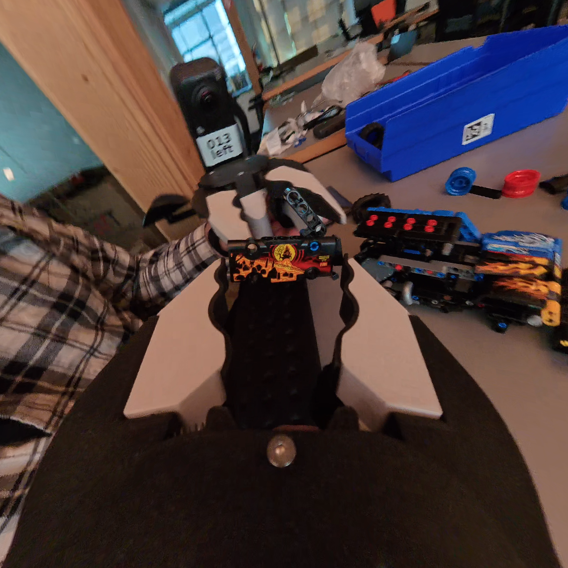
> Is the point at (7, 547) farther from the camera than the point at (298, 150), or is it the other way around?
The point at (298, 150)
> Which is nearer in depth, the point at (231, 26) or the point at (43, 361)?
The point at (43, 361)
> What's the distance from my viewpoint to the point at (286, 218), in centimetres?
22.8 cm
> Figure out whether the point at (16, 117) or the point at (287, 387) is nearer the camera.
The point at (287, 387)
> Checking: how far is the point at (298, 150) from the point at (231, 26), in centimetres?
469.6 cm
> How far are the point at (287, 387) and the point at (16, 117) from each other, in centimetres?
242.0 cm
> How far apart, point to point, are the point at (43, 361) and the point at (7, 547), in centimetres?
10.9 cm
